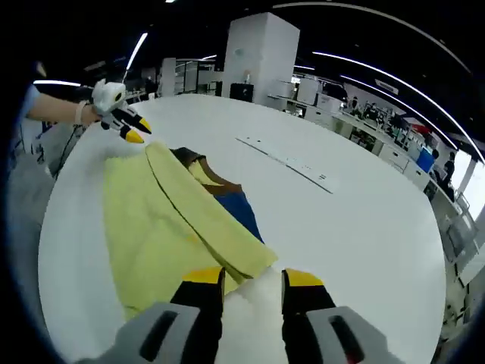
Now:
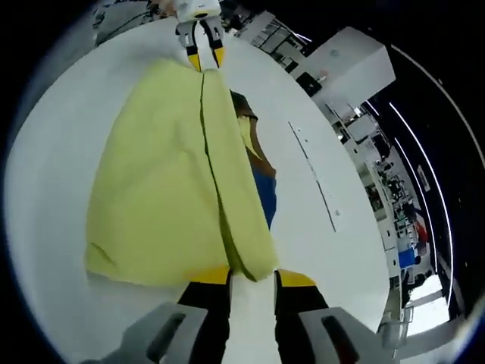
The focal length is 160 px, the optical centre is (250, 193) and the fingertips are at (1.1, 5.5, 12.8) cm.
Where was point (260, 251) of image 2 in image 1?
[252, 256]
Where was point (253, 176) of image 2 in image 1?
[219, 203]
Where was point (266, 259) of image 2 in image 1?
[259, 259]
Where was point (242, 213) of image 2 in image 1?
[224, 234]
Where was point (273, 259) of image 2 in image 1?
[267, 255]
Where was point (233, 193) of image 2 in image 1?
[210, 224]
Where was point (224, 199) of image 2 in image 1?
[203, 234]
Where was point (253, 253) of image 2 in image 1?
[246, 261]
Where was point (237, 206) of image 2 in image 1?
[217, 231]
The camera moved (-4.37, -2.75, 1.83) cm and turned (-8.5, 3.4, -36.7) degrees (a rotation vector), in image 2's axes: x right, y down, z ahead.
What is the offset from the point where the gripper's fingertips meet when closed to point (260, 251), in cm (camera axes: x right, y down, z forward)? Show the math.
Same point in image 1: (252, 256)
Lens distortion: small
Corrected for the turn = (252, 256) rotated by (8.5, -3.4, 36.7) degrees = (214, 218)
Shift in x = 214 - 260 = -46 px
Pixels from centre = 214 - 250 = -36 px
Depth = (focal length × move right - pixels from centre × move ahead) / shift = (160 × (-4.37) - (-36) × 1.83) / (-46) = (-699.2 - (-65.88)) / (-46) = -633.32 / (-46) = 13.8 cm
Right of the camera ≈ 1.0 cm
Down from the camera ≈ 5.3 cm
Offset = (right, down, depth) - fingertips = (1.0, 5.3, 13.8) - (1.1, 5.5, 12.8) = (-0.1, -0.2, 1.0) cm
Would the fingertips close on that exact spot? maybe
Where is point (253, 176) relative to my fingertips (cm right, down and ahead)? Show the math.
Same point in image 1: (219, 203)
Lens distortion: small
Corrected for the turn = (219, 203) rotated by (8.5, -3.4, 36.7) degrees = (217, 157)
Shift in x = 217 - 253 = -36 px
Pixels from centre = 217 - 250 = -33 px
Depth = (focal length × move right - pixels from centre × move ahead) / shift = (160 × (-4.37) - (-33) × 1.83) / (-36) = (-699.2 - (-60.39)) / (-36) = -638.81 / (-36) = 17.7 cm
Right of the camera = (x - centre x) × depth / focal length = (253 - 250) × 17.7 / 160 = 0.3 cm
Down from the camera = (y - centre y) × depth / focal length = (176 - 193) × 17.7 / 160 = -1.9 cm
Offset = (right, down, depth) - fingertips = (0.3, -1.9, 17.7) - (1.1, 5.5, 12.8) = (-0.8, -7.4, 4.9) cm
Would the fingertips close on that exact spot? no
